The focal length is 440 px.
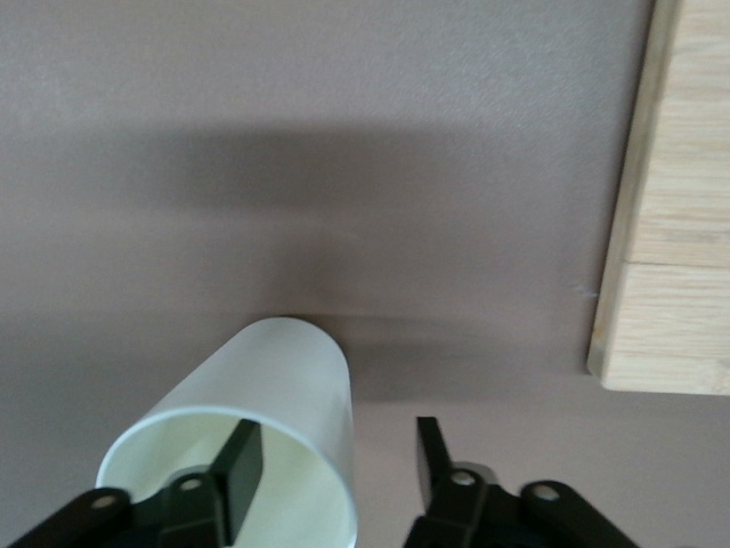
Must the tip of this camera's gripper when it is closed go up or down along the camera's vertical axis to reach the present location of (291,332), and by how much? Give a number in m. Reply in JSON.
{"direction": "up", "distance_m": 0.037}

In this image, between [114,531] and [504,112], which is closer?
[114,531]

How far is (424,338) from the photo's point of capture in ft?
0.622

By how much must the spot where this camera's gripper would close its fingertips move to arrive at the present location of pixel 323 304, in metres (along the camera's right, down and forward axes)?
(-0.008, -0.048, 0.024)

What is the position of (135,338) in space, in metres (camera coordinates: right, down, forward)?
(-0.105, 0.028, 0.199)

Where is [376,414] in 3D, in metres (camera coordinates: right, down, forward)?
(0.004, 0.064, 0.203)

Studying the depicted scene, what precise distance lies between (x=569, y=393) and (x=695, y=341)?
0.052 m

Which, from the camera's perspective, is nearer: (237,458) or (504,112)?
(237,458)

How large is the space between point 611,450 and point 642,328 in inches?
2.70

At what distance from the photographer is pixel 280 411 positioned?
12.0 centimetres

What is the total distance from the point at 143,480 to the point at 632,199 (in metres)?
0.188

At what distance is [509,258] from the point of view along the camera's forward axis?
0.176 meters

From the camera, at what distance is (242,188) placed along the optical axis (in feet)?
0.573

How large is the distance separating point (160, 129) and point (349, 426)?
0.433ft

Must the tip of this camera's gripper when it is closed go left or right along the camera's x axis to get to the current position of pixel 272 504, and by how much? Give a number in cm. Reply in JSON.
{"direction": "left", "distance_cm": 2.3}

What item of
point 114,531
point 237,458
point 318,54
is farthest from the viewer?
point 318,54

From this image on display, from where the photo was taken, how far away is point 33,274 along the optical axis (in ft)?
0.630

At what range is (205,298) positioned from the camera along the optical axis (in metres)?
0.190

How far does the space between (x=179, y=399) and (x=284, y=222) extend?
0.082m

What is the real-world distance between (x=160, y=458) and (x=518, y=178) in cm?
16.0

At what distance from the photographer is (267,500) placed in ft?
0.519

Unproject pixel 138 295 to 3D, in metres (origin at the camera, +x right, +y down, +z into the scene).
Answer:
(-0.100, 0.008, 0.192)

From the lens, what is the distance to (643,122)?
0.486 ft

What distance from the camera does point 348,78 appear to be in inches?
6.28

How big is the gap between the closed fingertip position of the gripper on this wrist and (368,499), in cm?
7.6

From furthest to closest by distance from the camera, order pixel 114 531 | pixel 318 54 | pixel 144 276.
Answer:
pixel 144 276 → pixel 318 54 → pixel 114 531
